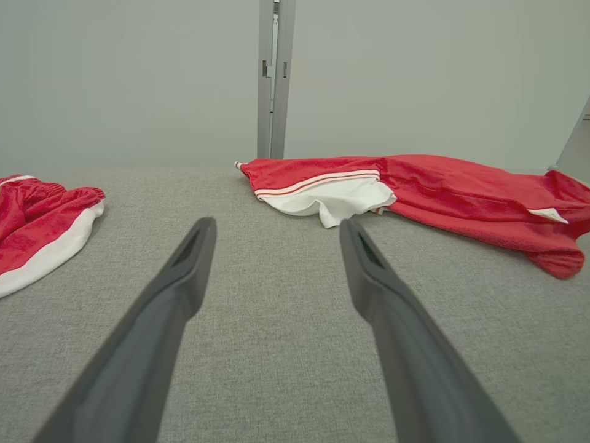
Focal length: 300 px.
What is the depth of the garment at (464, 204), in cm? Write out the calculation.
Real size ≈ 40.4 cm
Endpoints: (258, 159), (588, 231)
Size in pixels = √((588 − 258)² + (231 − 159)²) = 338 px
Depth = focal length × real size ÷ size in pixels = 300 × 40.4 ÷ 338 = 35.9 cm
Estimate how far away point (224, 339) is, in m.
0.222
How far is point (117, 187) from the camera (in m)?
0.414
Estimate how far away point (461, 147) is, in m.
0.910
